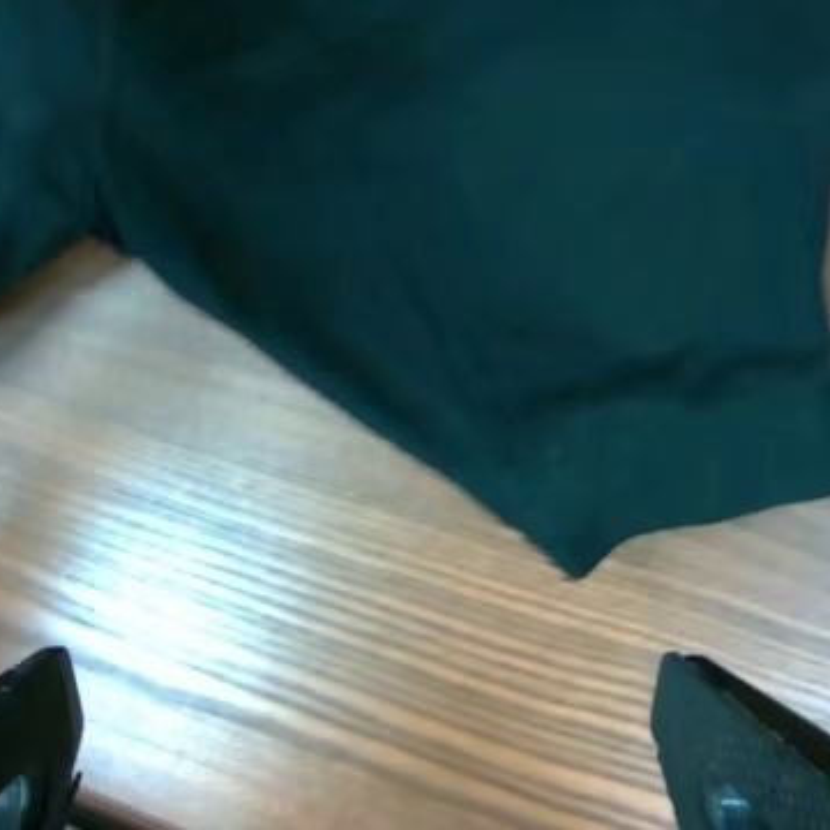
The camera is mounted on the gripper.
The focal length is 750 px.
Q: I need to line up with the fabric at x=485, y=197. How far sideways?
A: Right by 0.041 metres.
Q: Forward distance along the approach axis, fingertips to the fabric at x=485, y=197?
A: 0.251 metres.
